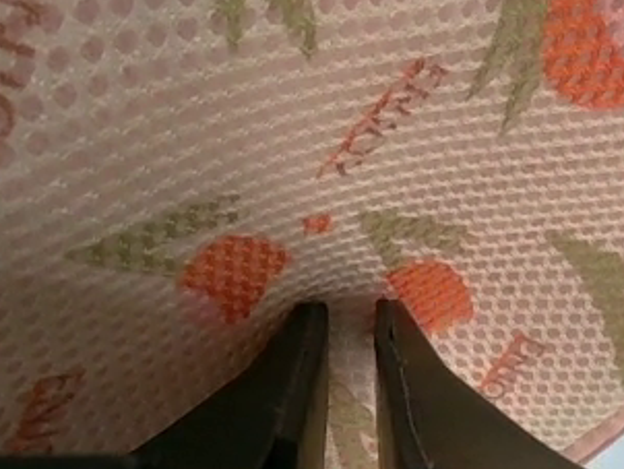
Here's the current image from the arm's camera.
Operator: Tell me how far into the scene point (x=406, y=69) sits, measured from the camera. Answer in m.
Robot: 0.107 m.
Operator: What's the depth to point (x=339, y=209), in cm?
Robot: 12.1 cm.
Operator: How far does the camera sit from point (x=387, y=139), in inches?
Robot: 4.5 in.
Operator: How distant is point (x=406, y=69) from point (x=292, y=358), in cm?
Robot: 4.3 cm.
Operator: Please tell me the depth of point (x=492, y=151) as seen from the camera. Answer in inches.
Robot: 4.8 in.
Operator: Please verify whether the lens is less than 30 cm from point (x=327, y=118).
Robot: Yes.
